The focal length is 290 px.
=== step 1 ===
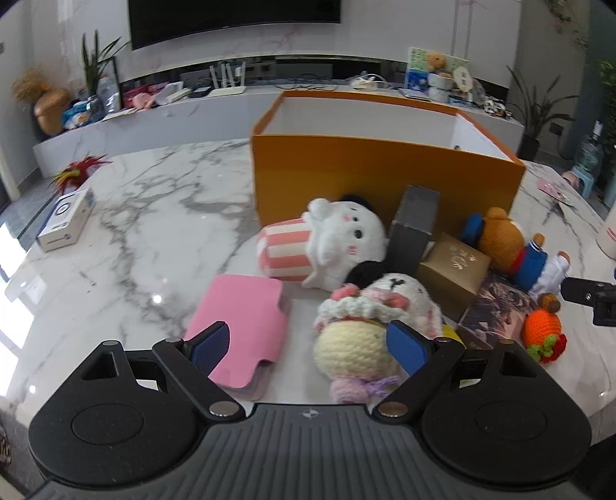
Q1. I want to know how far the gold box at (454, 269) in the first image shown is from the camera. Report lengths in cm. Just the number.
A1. 23

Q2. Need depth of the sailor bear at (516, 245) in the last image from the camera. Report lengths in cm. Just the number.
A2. 23

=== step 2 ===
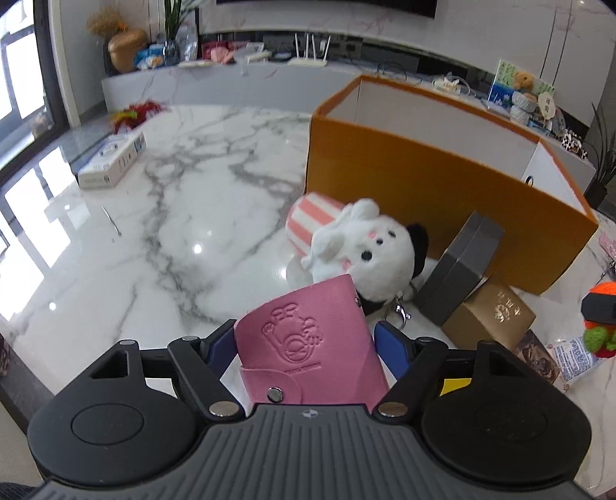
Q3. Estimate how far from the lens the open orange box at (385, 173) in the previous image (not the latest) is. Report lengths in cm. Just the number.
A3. 26

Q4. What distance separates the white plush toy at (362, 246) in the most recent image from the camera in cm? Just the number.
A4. 20

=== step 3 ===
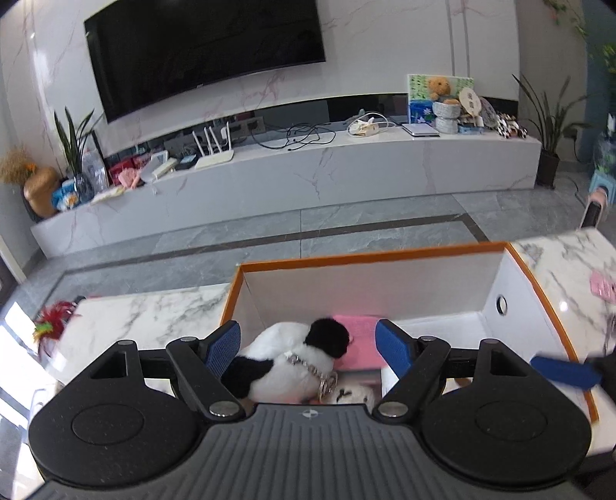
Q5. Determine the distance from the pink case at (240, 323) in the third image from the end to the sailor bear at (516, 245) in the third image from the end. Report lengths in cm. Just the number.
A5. 26

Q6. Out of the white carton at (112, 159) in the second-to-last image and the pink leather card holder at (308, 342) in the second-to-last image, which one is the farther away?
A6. white carton

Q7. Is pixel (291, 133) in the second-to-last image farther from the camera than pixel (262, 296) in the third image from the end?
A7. Yes.

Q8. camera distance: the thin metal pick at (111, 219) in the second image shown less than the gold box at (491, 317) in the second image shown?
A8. No.

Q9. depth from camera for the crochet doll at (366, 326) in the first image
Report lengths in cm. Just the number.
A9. 16

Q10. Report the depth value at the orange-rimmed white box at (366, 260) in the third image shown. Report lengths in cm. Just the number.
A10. 28

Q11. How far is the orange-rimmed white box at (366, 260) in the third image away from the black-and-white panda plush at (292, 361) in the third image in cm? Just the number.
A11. 12

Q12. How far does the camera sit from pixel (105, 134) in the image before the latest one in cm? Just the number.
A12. 141

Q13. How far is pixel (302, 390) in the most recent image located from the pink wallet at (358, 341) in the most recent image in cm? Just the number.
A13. 10

